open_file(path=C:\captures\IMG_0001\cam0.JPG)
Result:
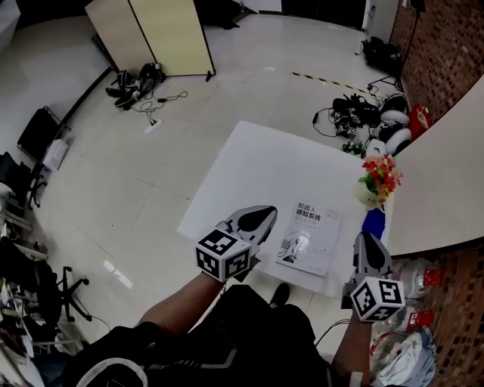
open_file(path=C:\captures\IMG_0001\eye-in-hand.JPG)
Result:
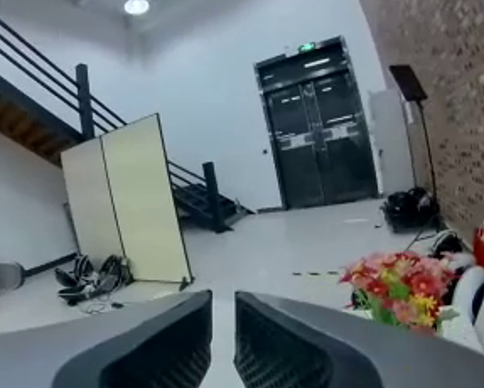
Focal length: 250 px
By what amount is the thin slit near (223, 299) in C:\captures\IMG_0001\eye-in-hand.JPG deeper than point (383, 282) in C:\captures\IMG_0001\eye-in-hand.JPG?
Around 6.1 ft
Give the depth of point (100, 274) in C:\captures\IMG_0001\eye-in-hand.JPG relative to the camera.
Around 8.9 ft
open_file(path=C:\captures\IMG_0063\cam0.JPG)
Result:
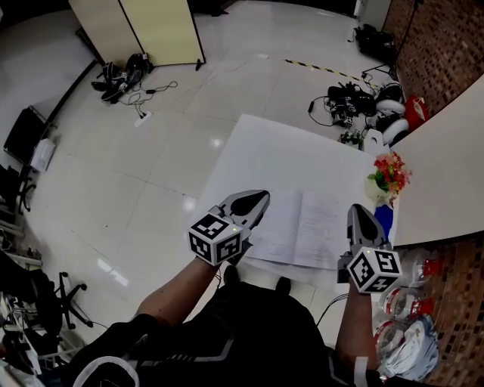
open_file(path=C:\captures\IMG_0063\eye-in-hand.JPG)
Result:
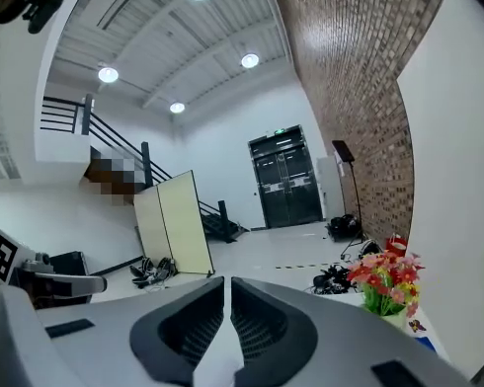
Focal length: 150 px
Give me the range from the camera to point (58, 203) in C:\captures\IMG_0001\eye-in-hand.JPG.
Around 13.3 ft
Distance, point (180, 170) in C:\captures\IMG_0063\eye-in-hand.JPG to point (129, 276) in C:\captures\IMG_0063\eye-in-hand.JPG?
Around 15.1 ft
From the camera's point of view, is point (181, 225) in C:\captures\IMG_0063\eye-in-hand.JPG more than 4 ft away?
Yes
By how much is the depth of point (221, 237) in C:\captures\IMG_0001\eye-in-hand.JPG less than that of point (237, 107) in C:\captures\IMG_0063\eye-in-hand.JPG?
3.7 ft
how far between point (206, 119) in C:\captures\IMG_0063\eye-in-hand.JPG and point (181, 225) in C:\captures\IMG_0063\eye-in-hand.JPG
Around 17.1 ft
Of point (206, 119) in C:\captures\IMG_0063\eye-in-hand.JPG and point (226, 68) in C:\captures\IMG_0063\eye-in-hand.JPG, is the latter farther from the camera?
No
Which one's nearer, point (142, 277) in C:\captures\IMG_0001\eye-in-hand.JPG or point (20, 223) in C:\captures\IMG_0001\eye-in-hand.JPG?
Point (142, 277) in C:\captures\IMG_0001\eye-in-hand.JPG
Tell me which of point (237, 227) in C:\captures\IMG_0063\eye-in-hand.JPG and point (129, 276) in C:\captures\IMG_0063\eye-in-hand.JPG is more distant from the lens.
Point (237, 227) in C:\captures\IMG_0063\eye-in-hand.JPG
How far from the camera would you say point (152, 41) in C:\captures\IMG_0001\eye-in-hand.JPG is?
Around 19.3 ft
